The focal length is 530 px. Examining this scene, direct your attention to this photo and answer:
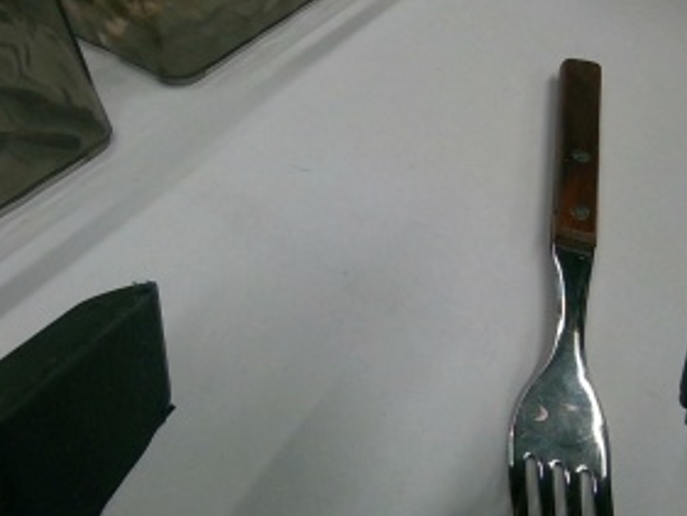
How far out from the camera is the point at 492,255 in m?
0.16

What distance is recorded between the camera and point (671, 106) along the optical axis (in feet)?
0.69

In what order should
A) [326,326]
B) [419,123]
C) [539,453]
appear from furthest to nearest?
[419,123], [326,326], [539,453]

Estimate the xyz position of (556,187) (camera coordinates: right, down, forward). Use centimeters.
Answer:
(7.0, -2.3, 17.0)

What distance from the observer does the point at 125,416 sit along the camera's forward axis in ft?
0.25

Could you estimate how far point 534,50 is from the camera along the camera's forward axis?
0.765ft

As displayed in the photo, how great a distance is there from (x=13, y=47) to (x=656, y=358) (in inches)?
7.69

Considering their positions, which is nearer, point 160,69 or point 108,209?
point 108,209

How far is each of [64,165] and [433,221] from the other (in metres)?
0.12

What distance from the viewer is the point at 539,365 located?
0.459 feet

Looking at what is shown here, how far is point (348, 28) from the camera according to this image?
0.24 m

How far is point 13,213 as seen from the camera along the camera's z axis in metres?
0.17

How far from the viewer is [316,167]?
186 mm

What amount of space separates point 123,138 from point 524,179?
0.467 feet

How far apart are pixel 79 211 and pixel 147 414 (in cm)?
11.2

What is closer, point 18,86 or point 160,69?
point 18,86

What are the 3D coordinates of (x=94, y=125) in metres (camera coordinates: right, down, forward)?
(-0.083, -0.044, 0.183)

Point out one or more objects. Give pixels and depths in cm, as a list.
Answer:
- fork [565, 341]: 14.1 cm
